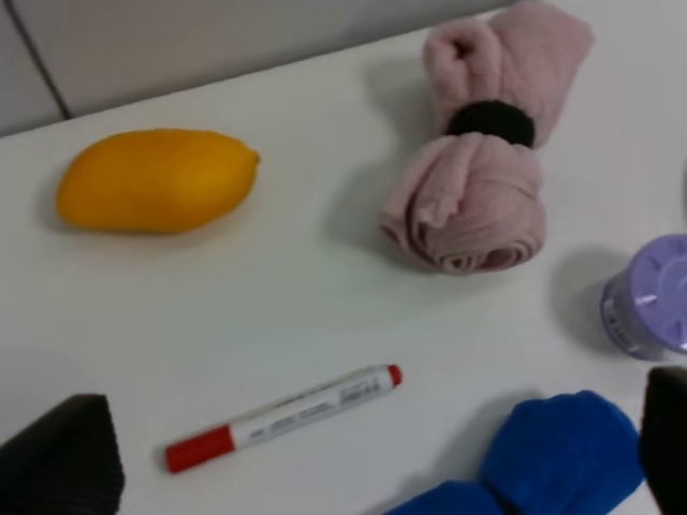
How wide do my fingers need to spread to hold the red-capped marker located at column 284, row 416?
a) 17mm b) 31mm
a) 17mm

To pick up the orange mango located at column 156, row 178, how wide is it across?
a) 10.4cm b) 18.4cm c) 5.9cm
c) 5.9cm

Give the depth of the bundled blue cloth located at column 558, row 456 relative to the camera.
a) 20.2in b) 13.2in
b) 13.2in

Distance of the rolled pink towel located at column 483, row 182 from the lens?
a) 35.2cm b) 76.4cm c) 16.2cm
a) 35.2cm

